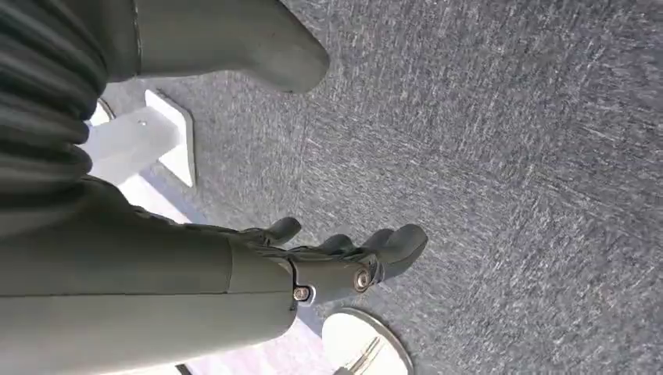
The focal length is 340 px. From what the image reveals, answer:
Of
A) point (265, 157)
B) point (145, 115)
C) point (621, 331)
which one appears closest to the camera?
point (621, 331)

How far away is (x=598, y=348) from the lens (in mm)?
555

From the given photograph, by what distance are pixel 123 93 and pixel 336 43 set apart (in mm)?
992

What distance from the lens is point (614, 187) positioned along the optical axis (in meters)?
0.467

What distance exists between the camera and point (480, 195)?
59.0 cm

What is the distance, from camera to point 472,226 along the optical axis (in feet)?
2.036

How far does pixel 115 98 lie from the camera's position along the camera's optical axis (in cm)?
132.2

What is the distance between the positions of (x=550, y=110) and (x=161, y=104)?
3.551ft

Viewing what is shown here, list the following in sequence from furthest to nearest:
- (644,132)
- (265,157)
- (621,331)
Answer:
(265,157)
(621,331)
(644,132)

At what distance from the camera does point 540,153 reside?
1.674 feet

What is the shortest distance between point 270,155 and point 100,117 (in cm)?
101.9

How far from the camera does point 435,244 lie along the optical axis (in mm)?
683

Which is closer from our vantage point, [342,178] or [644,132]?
[644,132]

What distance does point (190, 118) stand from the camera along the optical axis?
1.063 metres

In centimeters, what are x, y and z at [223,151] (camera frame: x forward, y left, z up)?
(101.8, 32.8, 11.7)

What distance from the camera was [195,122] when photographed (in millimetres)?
1054

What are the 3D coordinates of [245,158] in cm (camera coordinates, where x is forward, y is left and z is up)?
(96.6, 24.6, 9.1)

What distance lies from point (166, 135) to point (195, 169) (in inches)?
5.48

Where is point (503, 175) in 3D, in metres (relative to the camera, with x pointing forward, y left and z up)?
(0.555, -0.282, 0.024)

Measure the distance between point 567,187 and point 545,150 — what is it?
0.065 m

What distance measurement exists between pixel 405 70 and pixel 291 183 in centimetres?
42.1

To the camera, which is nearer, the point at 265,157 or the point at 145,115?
the point at 265,157

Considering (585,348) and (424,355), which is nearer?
(585,348)
